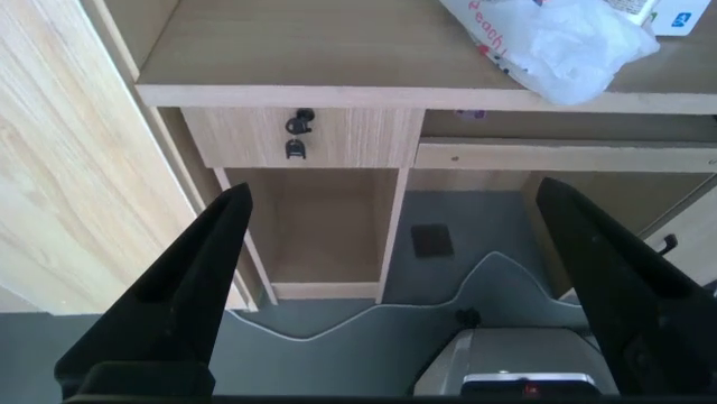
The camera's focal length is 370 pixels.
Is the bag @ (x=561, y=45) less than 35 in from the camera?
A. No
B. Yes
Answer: B
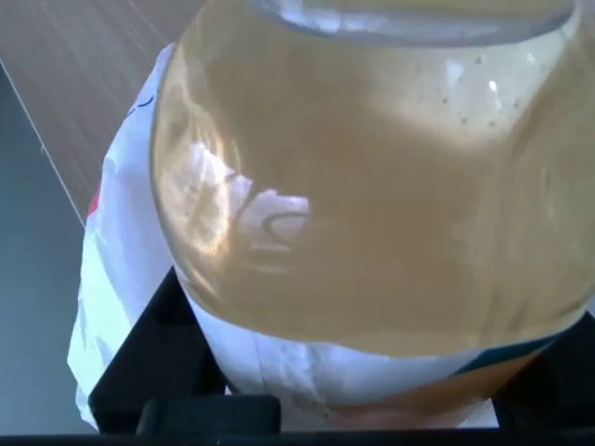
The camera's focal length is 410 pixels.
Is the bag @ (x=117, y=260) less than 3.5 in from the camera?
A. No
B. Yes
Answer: A
